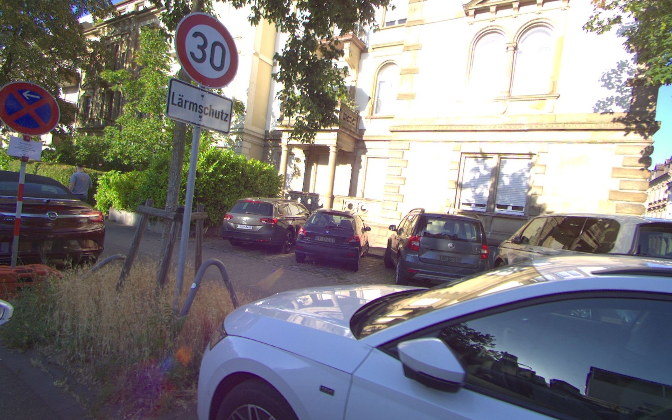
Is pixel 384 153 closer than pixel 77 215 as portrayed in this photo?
No

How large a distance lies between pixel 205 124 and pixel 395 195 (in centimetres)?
1050

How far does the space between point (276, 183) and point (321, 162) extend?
4.12 meters

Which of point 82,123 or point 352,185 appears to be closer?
point 352,185

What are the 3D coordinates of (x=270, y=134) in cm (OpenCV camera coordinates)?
(-356, -438, 1841)

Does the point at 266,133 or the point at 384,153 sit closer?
the point at 384,153

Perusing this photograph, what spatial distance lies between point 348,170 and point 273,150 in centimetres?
484

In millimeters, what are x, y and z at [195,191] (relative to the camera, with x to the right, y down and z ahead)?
(-4292, -819, 10399)

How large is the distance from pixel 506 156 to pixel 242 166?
8.79 meters

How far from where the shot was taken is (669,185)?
4780 centimetres

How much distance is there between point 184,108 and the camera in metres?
2.88

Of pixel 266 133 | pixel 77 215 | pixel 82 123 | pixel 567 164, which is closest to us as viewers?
pixel 77 215

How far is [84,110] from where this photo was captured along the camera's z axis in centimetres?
2975

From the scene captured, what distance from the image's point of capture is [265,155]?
18588 millimetres

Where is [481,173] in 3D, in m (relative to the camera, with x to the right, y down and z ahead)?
(4.89, -1.50, 11.70)

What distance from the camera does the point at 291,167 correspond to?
58.5 feet

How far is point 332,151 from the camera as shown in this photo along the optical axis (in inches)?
564

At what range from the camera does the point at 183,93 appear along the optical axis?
286cm

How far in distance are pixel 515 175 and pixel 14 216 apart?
12037mm

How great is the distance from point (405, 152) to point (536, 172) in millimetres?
4363

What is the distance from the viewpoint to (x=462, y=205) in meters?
12.0

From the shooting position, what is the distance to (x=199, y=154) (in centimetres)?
1048

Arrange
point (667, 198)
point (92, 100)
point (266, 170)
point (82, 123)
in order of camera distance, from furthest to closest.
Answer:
point (667, 198) > point (92, 100) > point (82, 123) > point (266, 170)
